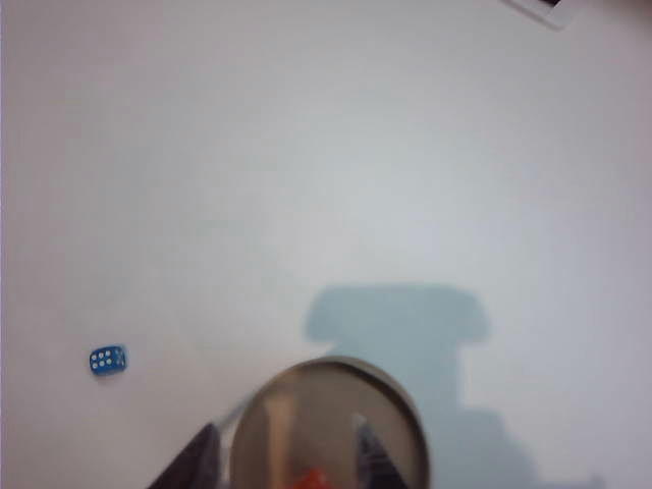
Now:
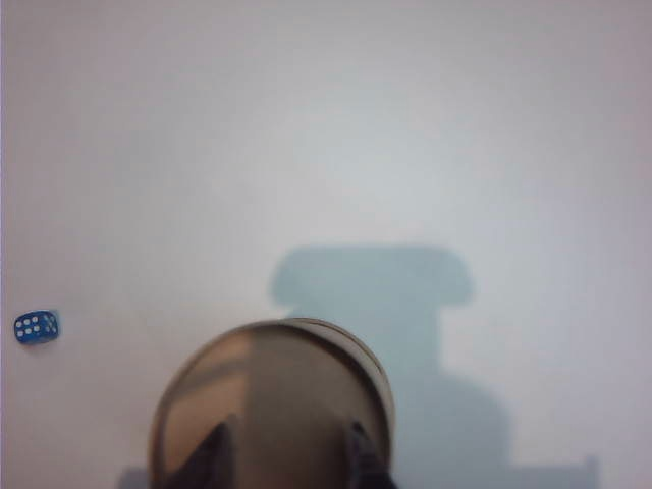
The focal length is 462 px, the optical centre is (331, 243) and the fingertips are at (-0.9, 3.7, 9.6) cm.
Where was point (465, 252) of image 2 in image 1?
[480, 294]
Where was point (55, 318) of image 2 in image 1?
[123, 352]
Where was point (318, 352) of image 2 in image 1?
[367, 388]
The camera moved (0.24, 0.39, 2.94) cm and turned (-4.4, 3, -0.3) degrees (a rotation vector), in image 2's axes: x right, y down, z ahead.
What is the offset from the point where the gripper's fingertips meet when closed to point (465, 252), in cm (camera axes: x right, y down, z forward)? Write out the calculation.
Same point in image 1: (480, 294)
Lens distortion: small
Corrected for the turn = (480, 294) rotated by (4.4, -3, 0.3) degrees = (453, 259)
Shift in x = 453 - 465 = -12 px
Pixels from centre = 453 - 331 = 122 px
Depth = (focal length * move right - pixels from centre * move ahead) / shift = (462 * 0.24 - 122 * 2.94) / (-12) = (110.88 - 358.68) / (-12) = -247.8 / (-12) = 20.7 cm
Right of the camera = (x - centre x) * depth / focal length = (465 - 331) * 20.7 / 462 = 6.0 cm
Down from the camera = (y - centre y) * depth / focal length = (252 - 243) * 20.7 / 462 = 0.4 cm
From the fingertips = (right, down, depth) - fingertips = (6.0, 0.4, 20.7) - (-0.9, 3.7, 9.6) = (6.9, -3.3, 11.1) cm
Between the fingers? no
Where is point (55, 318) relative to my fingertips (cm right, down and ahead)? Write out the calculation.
Same point in image 1: (123, 352)
Lens distortion: small
Corrected for the turn = (123, 352) rotated by (4.4, -3, 0.3) degrees = (96, 316)
Shift in x = 96 - 55 = 41 px
Pixels from centre = 96 - 331 = -235 px
Depth = (focal length * move right - pixels from centre * move ahead) / shift = (462 * 0.24 - (-235) * 2.94) / 41 = (110.88 - (-690.9)) / 41 = 801.78 / 41 = 19.6 cm
Right of the camera = (x - centre x) * depth / focal length = (55 - 331) * 19.6 / 462 = -11.7 cm
Down from the camera = (y - centre y) * depth / focal length = (318 - 243) * 19.6 / 462 = 3.2 cm
From the fingertips = (right, down, depth) - fingertips = (-11.7, 3.2, 19.6) - (-0.9, 3.7, 9.6) = (-10.8, -0.5, 10.0) cm
Between the fingers? no
